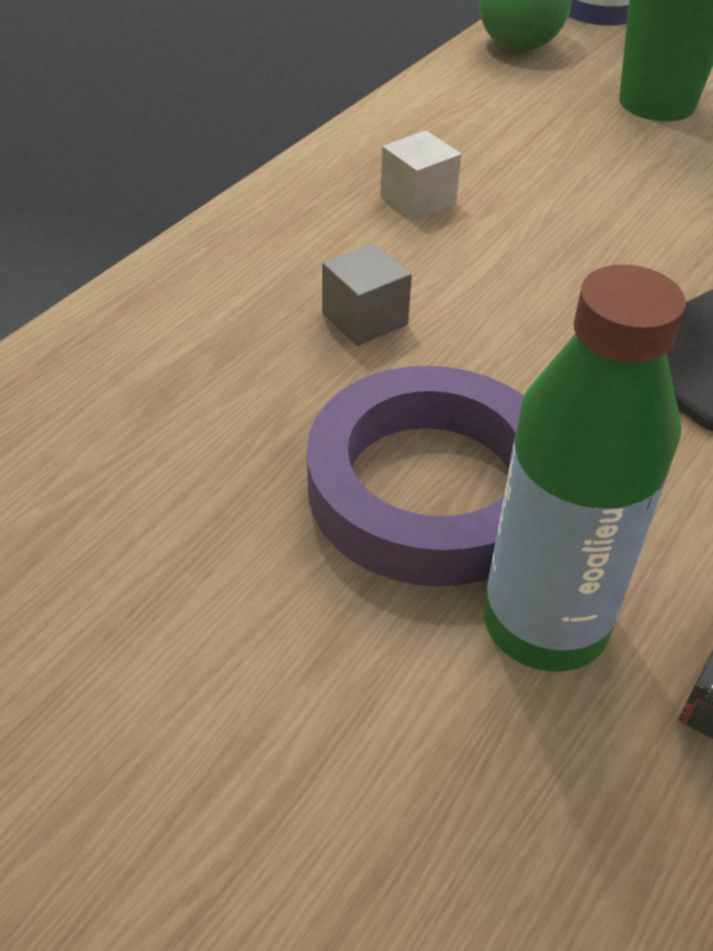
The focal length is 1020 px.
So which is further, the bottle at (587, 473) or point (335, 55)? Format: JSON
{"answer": "point (335, 55)"}
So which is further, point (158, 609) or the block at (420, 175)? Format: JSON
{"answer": "block at (420, 175)"}
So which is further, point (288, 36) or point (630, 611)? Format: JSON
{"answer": "point (288, 36)"}
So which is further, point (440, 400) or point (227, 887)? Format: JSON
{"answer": "point (440, 400)"}
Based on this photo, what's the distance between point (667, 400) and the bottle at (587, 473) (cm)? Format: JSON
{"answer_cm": 3.3}
